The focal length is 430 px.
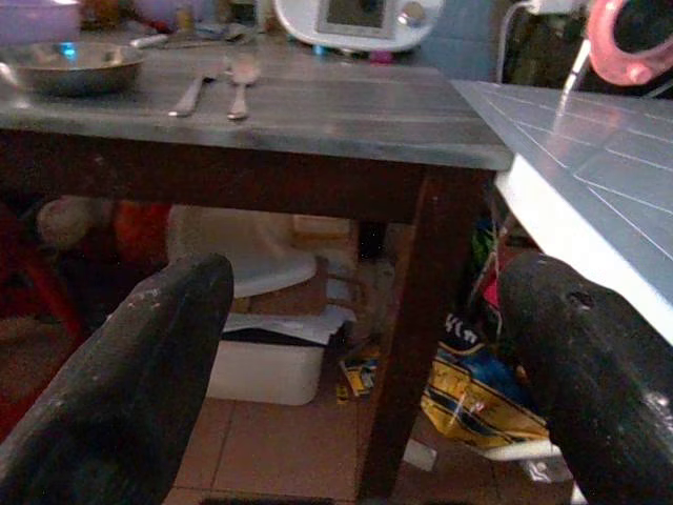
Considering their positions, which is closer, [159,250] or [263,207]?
[263,207]

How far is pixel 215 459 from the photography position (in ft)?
2.676

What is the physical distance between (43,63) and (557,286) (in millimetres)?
528

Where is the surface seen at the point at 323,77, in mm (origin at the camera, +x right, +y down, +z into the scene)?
(-24, -222, 541)

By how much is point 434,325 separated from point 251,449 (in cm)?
54.5

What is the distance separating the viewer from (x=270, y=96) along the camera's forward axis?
1.438ft

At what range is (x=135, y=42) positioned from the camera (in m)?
0.593

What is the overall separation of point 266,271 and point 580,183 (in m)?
0.611

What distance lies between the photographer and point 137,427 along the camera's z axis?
0.195 feet

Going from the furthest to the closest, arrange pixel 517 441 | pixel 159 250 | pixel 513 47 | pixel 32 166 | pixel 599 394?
pixel 159 250, pixel 513 47, pixel 517 441, pixel 32 166, pixel 599 394

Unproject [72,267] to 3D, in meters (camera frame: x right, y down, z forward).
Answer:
(-0.606, 0.037, 0.943)

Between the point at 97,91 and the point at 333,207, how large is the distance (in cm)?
24.2

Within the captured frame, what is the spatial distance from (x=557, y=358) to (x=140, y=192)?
16.34 inches

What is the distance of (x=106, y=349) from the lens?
0.203ft

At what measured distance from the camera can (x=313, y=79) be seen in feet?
1.716

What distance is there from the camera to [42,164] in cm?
39.3

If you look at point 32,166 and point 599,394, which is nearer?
point 599,394

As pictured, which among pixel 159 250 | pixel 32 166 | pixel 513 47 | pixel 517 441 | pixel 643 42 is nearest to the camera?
pixel 32 166

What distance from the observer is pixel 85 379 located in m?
0.058

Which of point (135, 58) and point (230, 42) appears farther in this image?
point (230, 42)

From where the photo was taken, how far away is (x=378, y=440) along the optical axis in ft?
2.125

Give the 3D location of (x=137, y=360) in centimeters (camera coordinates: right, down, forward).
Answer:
(-3.0, 1.6, 6.1)

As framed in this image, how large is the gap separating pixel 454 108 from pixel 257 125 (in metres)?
0.222
